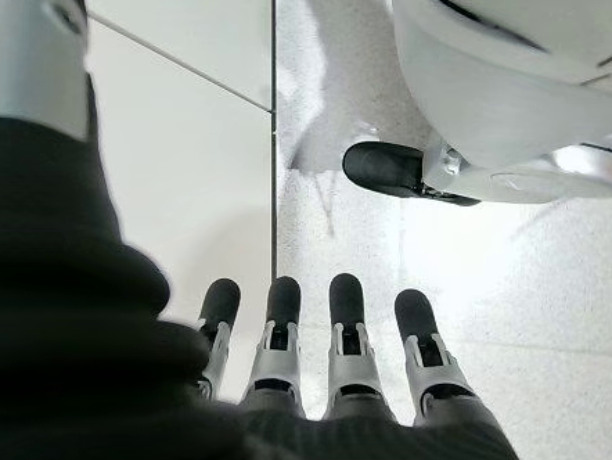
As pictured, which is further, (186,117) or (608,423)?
(608,423)

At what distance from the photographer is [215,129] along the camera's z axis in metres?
0.36

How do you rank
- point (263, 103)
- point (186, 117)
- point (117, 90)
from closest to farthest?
point (117, 90), point (186, 117), point (263, 103)

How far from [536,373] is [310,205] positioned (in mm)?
354

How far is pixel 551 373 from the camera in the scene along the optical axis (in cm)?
57.3

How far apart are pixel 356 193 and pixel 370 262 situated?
0.309 feet

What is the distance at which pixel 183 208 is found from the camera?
31.0 centimetres

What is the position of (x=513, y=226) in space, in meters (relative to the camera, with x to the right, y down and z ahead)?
(0.261, -0.005, 0.559)

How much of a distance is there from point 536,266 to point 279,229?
1.080 ft

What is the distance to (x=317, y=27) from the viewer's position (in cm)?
55.2

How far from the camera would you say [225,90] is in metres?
0.37

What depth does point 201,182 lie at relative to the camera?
336 millimetres

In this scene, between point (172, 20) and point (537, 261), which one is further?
point (537, 261)

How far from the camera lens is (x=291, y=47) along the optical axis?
1.832ft

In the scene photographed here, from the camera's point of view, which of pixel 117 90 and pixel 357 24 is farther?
pixel 357 24

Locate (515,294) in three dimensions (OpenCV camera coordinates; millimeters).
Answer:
(265, 80, 567)

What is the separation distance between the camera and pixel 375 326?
0.59 metres

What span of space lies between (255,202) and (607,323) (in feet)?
1.50

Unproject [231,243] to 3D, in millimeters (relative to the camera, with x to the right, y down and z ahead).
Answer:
(-70, 12, 410)

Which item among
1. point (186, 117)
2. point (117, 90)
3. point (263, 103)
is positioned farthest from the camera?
point (263, 103)

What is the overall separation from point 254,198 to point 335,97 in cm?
19.4

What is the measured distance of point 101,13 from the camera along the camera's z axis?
214 millimetres

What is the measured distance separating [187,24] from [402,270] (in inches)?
15.81
